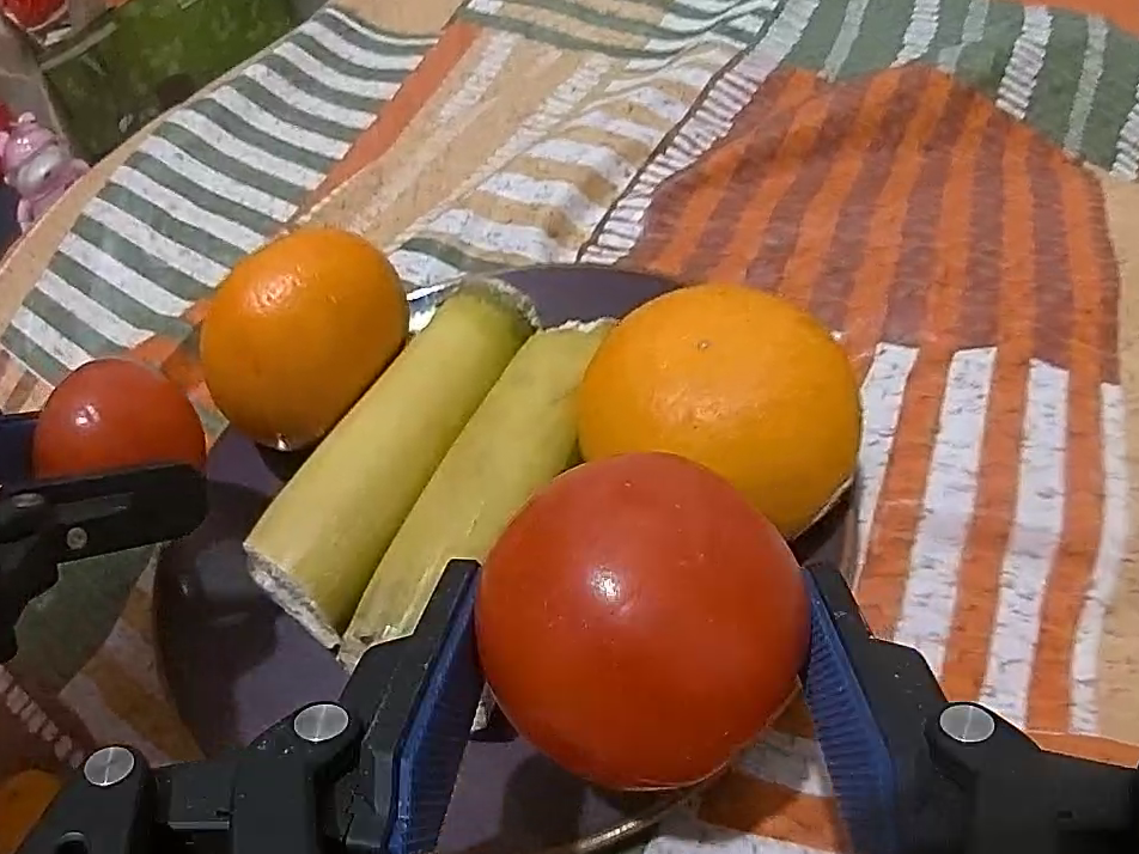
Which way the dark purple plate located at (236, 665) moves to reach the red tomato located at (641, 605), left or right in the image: right.
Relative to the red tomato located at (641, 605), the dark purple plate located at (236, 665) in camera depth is farther.
